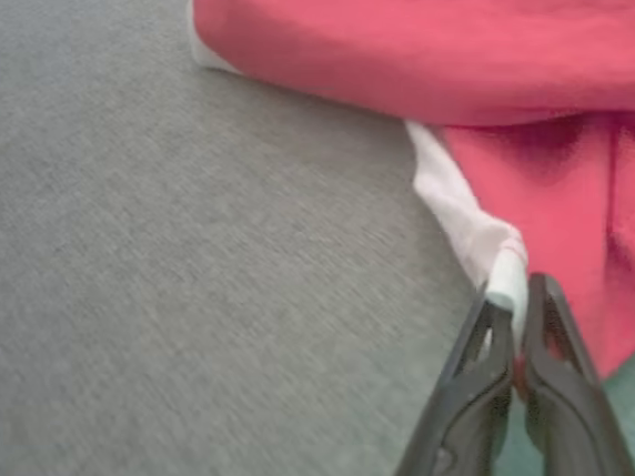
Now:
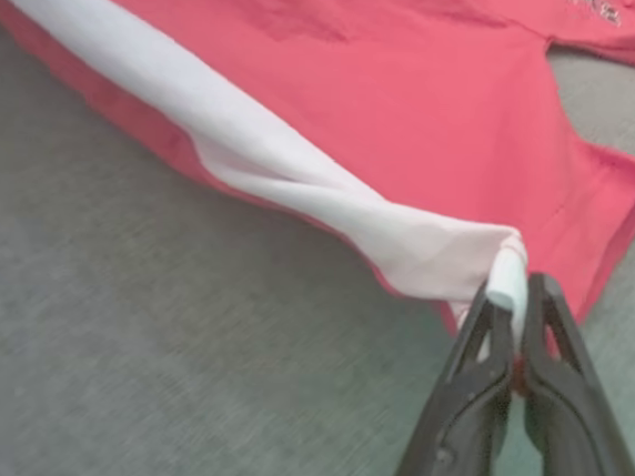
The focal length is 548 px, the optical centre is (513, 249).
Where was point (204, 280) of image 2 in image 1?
hidden
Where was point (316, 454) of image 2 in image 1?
out of view
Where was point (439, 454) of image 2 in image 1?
on the gripper
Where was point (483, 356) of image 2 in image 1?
on the gripper
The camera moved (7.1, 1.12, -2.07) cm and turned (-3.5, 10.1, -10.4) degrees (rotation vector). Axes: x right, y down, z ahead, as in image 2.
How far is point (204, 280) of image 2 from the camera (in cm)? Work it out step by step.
In image 1: hidden, so can't triangulate
Depth: about 14.6 cm
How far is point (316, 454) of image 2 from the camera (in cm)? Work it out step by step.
In image 1: out of view, so can't triangulate
Depth: about 13.0 cm
